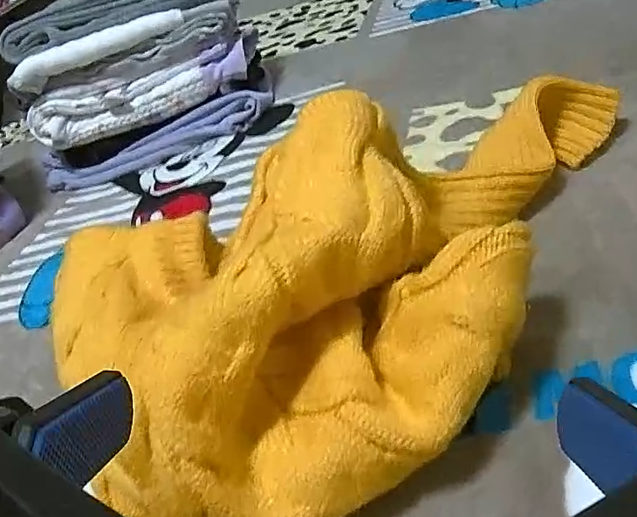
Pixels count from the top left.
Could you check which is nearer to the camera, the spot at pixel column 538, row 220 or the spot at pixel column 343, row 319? the spot at pixel column 343, row 319
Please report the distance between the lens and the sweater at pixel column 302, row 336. 26.6 cm
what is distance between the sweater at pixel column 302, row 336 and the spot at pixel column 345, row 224 4.9 cm
